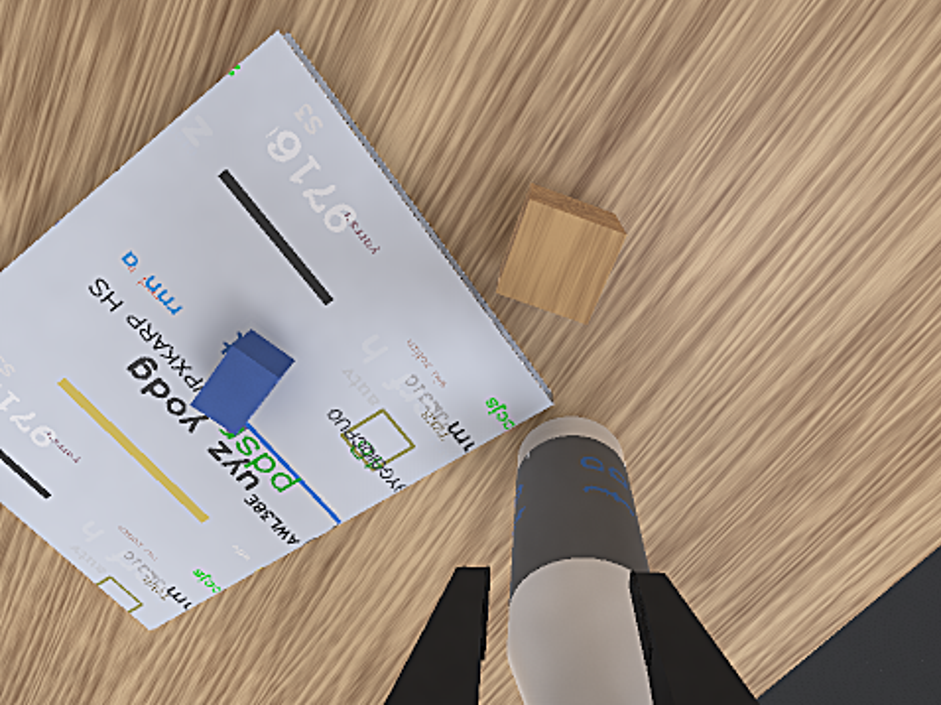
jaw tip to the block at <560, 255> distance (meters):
0.104
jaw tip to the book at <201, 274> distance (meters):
0.182
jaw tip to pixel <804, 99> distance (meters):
0.178
